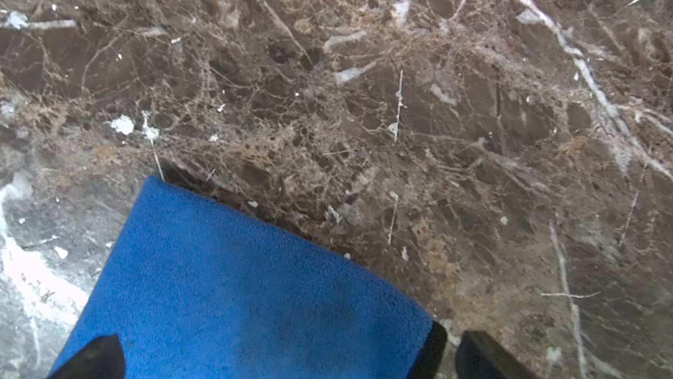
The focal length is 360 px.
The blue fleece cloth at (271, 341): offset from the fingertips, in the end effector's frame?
left 0.9cm / down 4.6cm / forward 3.8cm
